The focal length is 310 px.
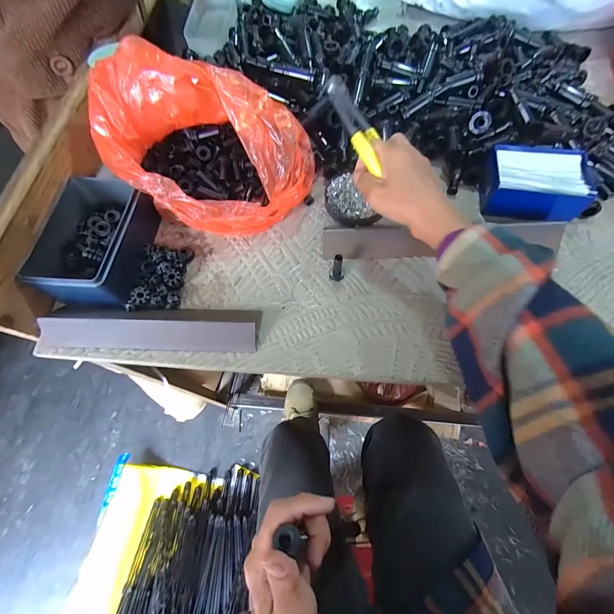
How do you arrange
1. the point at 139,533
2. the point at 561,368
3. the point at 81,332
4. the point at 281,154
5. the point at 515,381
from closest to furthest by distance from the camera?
the point at 561,368 < the point at 515,381 < the point at 81,332 < the point at 281,154 < the point at 139,533

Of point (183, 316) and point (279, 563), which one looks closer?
point (279, 563)

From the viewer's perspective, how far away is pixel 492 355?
0.253m

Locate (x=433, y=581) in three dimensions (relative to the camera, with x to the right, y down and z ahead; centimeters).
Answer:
(16.6, 36.0, 40.8)

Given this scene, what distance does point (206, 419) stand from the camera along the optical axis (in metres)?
1.092

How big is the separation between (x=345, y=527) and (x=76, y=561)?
1047mm

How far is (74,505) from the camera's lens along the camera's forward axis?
3.425 ft

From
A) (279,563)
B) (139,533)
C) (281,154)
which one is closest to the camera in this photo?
(279,563)

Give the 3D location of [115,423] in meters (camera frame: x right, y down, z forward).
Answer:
(-0.692, 0.423, 1.130)

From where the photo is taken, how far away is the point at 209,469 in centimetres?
103.1

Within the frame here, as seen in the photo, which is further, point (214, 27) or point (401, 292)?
point (214, 27)

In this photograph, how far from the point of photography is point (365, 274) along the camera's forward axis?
378 mm

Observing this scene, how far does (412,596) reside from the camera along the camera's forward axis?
40.6 cm

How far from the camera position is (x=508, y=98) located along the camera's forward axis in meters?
0.397

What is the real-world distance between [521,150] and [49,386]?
1.591 metres

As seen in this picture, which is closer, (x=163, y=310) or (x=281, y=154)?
(x=163, y=310)

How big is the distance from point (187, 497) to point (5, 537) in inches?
24.98

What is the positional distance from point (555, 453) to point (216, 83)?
479 mm

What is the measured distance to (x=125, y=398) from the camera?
114.8 cm

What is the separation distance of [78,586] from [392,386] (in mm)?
1113

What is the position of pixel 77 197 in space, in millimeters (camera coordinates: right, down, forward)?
(-292, -139, 397)

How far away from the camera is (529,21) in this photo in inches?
21.13

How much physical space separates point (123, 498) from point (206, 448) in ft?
0.901
